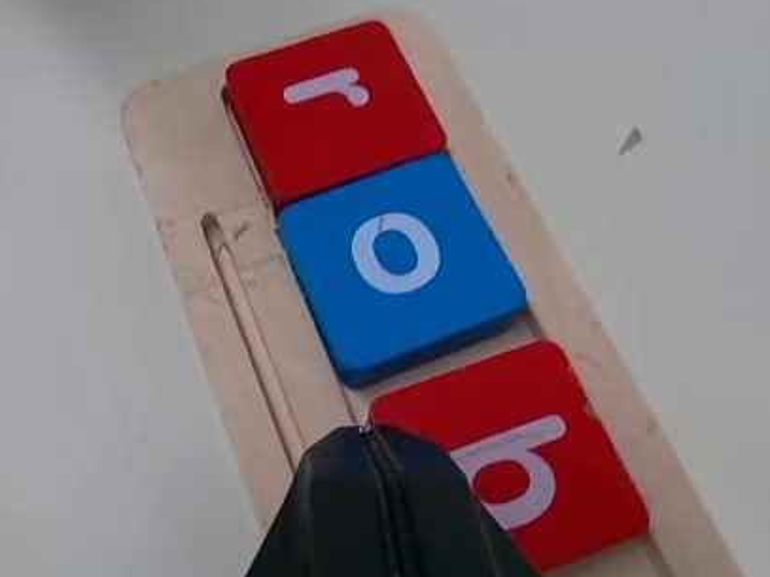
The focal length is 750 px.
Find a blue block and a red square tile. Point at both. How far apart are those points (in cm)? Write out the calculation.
Blue block: at (405, 277), depth ≈ 12.3 cm
Red square tile: at (330, 108), depth ≈ 13.5 cm
Difference in the image plane ≈ 3.5 cm
Depth difference = 13.5 − 12.3 = 1.2 cm
Straight-line distance = √(difference in the image plane² + depth difference²) = √(3.5² + 1.2²) = 3.7 cm
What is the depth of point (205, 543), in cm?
12.2
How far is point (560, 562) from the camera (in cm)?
10.8
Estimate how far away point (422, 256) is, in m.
0.124
